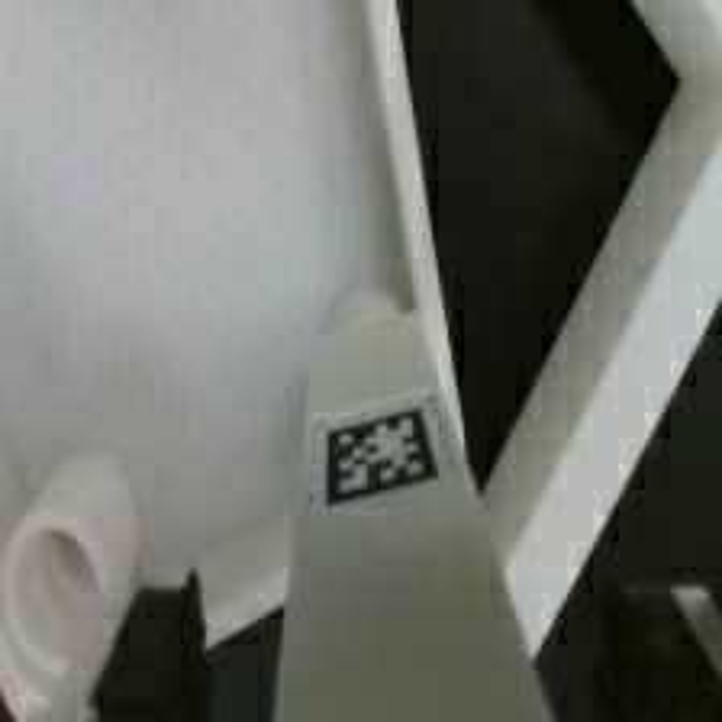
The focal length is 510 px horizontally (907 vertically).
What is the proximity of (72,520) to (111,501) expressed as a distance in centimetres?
1.2

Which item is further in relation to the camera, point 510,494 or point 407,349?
point 510,494

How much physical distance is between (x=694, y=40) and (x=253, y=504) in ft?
0.522

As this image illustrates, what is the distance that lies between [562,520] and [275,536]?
0.093 m

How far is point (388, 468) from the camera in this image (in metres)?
0.089

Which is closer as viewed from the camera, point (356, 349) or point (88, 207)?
point (356, 349)

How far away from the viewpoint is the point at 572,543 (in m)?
0.155

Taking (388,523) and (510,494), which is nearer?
(388,523)

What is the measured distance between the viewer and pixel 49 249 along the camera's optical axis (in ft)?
0.531

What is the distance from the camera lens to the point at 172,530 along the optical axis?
179 mm

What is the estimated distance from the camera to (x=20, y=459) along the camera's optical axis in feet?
0.568

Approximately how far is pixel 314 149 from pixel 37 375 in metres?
0.101

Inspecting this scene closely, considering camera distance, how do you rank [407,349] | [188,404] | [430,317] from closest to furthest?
[407,349] → [430,317] → [188,404]

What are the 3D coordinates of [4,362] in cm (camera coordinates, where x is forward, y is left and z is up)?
(16.7, 11.9, -0.1)

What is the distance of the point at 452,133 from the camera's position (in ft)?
0.535

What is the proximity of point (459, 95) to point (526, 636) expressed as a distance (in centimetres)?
9.8

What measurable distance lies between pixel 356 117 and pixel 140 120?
2.61 inches

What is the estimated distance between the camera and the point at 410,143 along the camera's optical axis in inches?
5.66

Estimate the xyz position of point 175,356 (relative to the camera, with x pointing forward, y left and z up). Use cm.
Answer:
(16.9, 6.3, 0.0)

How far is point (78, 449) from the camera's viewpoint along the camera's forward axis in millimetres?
173

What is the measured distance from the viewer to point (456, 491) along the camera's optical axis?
0.264 ft

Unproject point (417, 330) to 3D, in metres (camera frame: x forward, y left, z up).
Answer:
(0.131, -0.013, 0.004)

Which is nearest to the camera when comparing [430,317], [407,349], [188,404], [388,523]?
[388,523]
